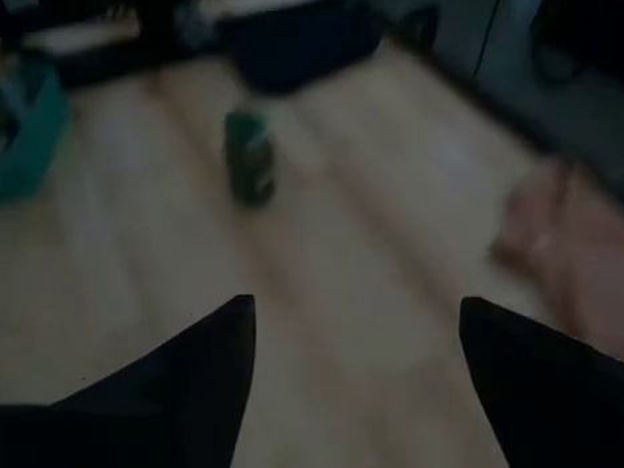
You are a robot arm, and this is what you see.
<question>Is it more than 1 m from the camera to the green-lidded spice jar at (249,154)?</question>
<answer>No.</answer>
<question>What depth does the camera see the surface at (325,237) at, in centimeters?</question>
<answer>48.7 cm.</answer>
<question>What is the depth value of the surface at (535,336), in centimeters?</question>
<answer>8.0 cm.</answer>
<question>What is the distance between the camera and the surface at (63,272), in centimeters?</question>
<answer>45.3 cm.</answer>
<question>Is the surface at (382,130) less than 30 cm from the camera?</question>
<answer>No.</answer>
